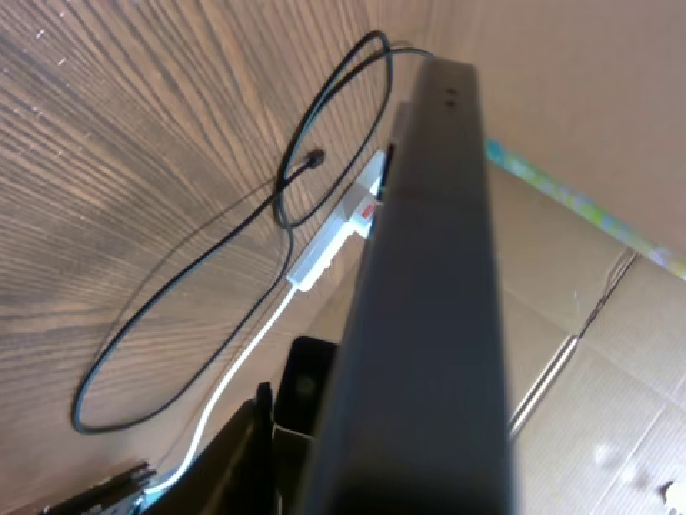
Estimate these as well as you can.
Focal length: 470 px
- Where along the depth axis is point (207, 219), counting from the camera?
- Roughly 32.4 centimetres
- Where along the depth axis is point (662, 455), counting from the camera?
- Roughly 89.5 centimetres
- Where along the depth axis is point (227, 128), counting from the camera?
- Roughly 27.7 centimetres
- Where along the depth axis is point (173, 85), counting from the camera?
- Roughly 21.7 centimetres
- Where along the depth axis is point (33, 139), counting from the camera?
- Roughly 16.9 centimetres
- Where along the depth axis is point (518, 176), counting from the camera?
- Roughly 100.1 centimetres
